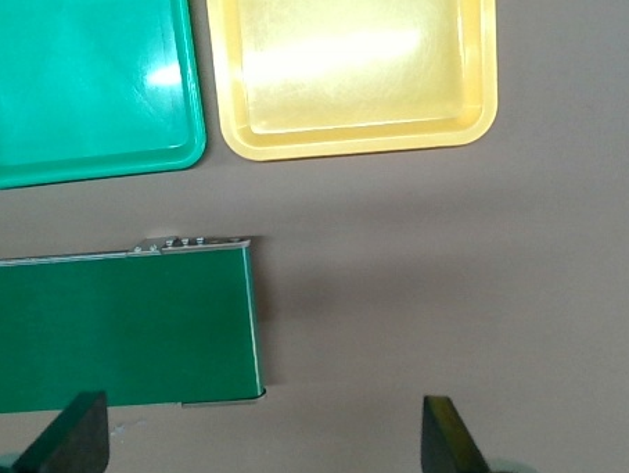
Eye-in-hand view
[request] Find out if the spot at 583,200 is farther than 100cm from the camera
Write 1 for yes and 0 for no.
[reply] 0
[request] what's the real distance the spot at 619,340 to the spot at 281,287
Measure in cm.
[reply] 36.8cm
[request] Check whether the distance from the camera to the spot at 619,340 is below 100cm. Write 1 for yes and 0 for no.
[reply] 1
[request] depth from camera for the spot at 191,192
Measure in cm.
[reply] 55.3cm
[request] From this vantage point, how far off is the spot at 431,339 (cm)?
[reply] 58.5cm
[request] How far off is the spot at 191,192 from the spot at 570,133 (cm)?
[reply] 38.8cm
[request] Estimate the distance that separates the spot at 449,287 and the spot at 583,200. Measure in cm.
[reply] 16.3cm
